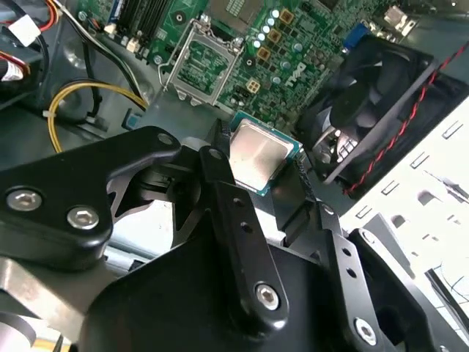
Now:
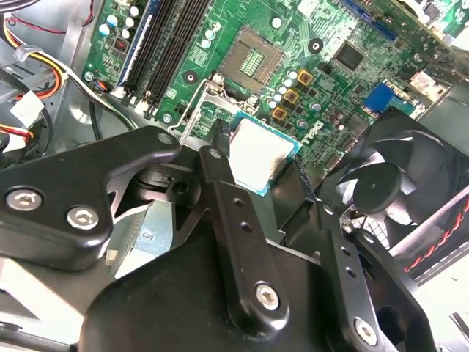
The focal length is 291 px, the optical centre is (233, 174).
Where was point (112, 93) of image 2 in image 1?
[105, 31]
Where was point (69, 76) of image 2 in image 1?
[63, 13]
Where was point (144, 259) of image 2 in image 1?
hidden
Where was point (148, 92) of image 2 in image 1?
[139, 32]
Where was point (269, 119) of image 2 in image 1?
[254, 61]
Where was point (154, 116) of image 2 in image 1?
[145, 57]
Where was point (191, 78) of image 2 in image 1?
[180, 18]
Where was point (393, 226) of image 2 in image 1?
[362, 132]
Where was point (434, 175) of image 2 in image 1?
[397, 81]
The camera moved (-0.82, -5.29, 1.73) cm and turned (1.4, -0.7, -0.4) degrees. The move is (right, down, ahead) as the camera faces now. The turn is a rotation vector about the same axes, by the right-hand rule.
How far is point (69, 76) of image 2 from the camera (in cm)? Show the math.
Match in image 1: (63, 13)
Lens distortion: small
Corrected for the turn = (63, 13) rotated by (-1.4, 0.7, 0.4) degrees = (71, 22)
Disparity in y = 22 - 76 = -54 px
Pixels from centre = 22 - 174 = -152 px
Depth = (focal length * move down - pixels from centre * move ahead) / disparity = (291 * (-5.29) - (-152) * 1.73) / (-54) = (-1539.39 - (-262.96)) / (-54) = -1276.43 / (-54) = 23.6 cm
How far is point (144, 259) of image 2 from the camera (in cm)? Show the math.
Match in image 1: hidden, so can't triangulate
Depth by eye ~ 15.8 cm
